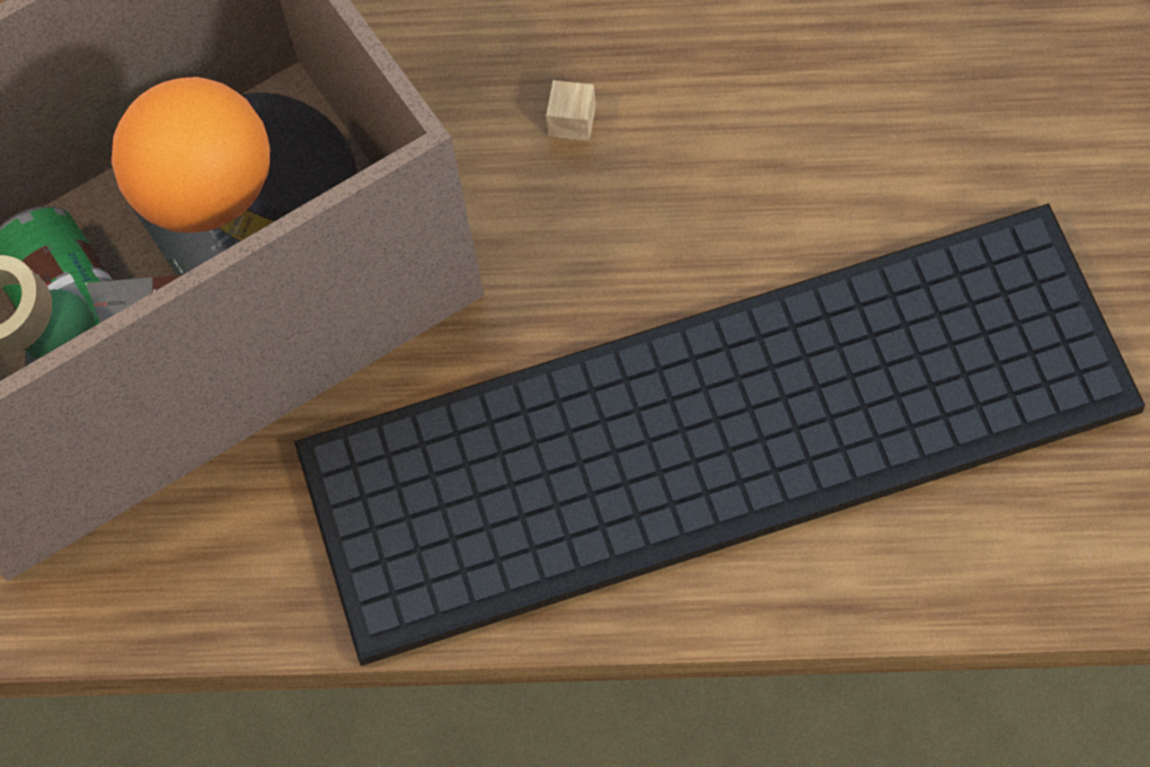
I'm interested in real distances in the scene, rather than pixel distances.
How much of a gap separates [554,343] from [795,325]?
0.13m

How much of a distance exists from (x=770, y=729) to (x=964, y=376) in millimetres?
696

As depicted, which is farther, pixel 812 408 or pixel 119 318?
pixel 812 408

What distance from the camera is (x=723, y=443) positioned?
1222 mm

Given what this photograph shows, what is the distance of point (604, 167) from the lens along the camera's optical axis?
1.31 meters

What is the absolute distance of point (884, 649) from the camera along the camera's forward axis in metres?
1.18

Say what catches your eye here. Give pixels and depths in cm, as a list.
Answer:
- block (570, 110): 130.3 cm

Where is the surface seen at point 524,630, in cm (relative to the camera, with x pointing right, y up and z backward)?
(-2.6, -12.9, -119.9)

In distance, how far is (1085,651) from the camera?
1180 millimetres

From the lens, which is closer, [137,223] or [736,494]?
[736,494]

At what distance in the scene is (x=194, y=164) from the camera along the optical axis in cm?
112.2

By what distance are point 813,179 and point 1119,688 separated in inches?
28.81

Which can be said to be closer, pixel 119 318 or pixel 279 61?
pixel 119 318

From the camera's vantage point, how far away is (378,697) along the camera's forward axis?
1895 mm

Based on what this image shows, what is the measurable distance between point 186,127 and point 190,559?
243mm

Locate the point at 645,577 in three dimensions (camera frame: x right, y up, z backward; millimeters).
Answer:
(37, -102, -1207)

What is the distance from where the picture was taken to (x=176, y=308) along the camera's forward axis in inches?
43.67

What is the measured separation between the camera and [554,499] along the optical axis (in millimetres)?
1214
